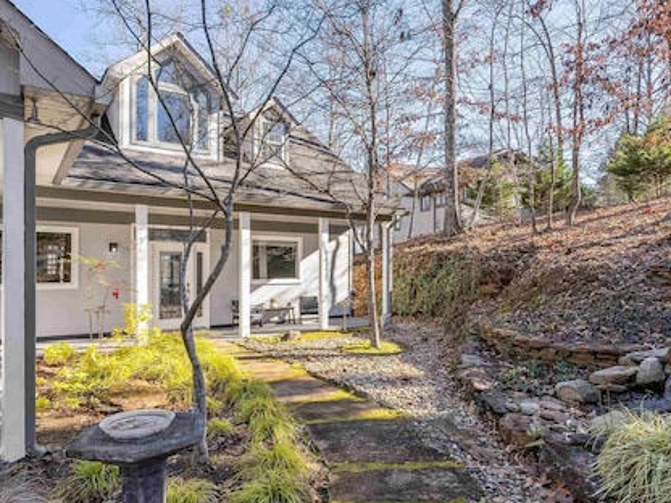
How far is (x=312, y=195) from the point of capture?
10.8 metres

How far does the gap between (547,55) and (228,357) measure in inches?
450

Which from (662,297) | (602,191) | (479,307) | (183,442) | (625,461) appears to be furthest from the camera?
(602,191)

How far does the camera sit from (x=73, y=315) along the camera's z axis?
10.1 m

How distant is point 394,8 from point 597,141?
9957 millimetres

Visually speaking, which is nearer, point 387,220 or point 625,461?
point 625,461

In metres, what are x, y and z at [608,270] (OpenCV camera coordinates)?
(4.02, 0.27, 7.11)

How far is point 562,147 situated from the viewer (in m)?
13.8

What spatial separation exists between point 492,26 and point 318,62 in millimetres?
8998

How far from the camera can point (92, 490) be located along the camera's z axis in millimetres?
3474

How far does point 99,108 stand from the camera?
4596 mm

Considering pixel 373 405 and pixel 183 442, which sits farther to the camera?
pixel 373 405

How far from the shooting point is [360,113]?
879 cm

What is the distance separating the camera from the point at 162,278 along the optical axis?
36.5 feet

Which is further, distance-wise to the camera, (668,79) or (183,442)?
(668,79)

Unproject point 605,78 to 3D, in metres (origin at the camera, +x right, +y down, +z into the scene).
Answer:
(5.21, -3.34, 9.36)

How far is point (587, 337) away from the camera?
5524mm

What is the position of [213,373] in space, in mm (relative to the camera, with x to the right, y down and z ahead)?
(-1524, 1531, 6172)

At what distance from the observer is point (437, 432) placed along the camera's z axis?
178 inches

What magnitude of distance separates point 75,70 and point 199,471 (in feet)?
11.4

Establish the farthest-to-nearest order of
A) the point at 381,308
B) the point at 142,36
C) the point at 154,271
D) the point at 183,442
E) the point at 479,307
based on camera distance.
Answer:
1. the point at 381,308
2. the point at 154,271
3. the point at 479,307
4. the point at 142,36
5. the point at 183,442

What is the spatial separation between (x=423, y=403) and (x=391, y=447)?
1350 mm

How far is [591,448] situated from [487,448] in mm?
890
